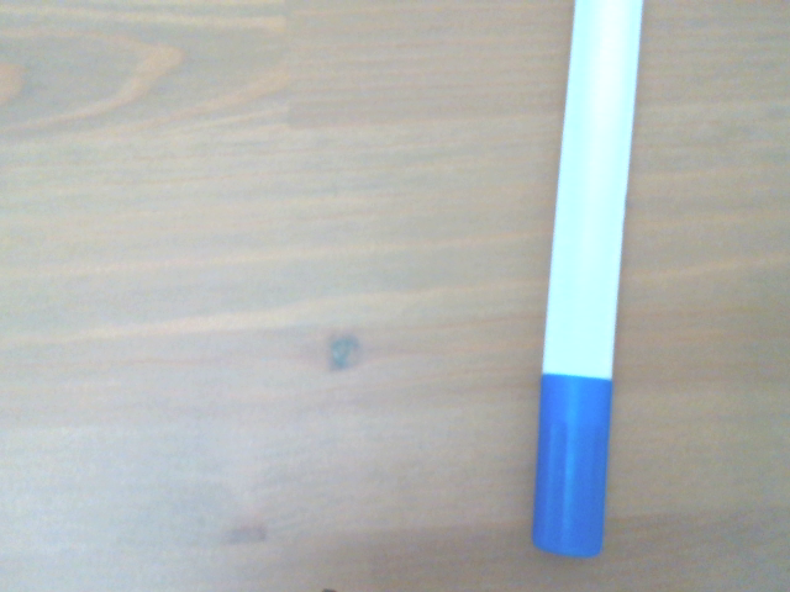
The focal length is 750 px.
Operator: What's the blue cap's width in m? Leave out the unit.
Robot: 0.015
Operator: Please, the length of the blue cap in m? Leave out the unit.
Robot: 0.037
Operator: What's the depth of the marker in this frame in m? Leave out the unit.
Robot: 0.166
Operator: need distance the blue cap seen at x=572, y=468 to the marker seen at x=593, y=221
Use m. Leave out the unit.
Robot: 0.054
